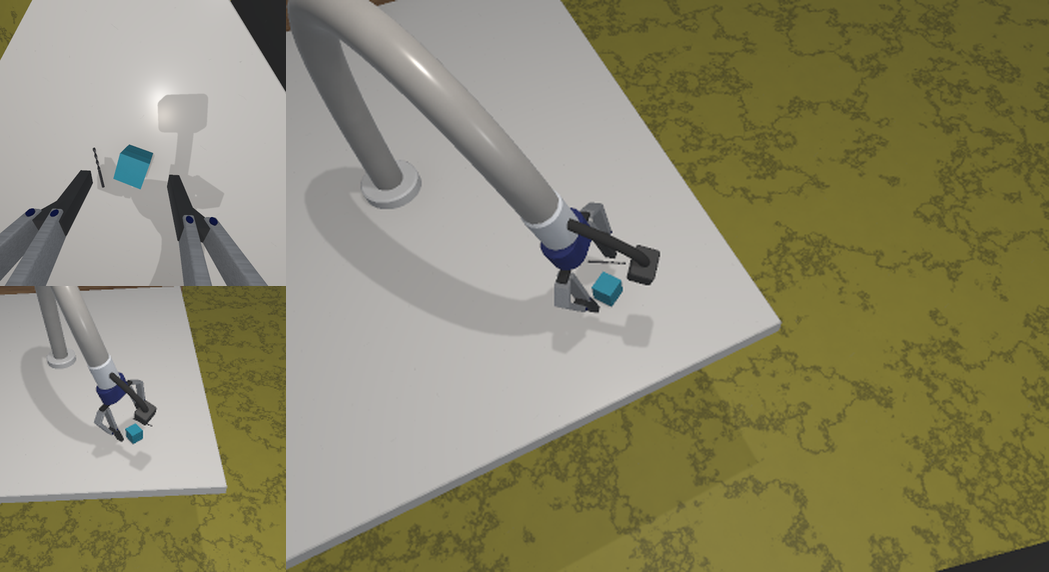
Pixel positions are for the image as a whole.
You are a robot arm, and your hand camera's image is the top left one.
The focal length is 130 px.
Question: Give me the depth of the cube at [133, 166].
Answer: 4.9 inches

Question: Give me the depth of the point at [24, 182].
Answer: 8.0 inches

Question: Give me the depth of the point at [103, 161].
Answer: 6.5 inches

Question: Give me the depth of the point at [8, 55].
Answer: 5.9 inches

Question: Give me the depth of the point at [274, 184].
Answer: 5.2 inches

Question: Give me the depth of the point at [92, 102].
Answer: 5.7 inches

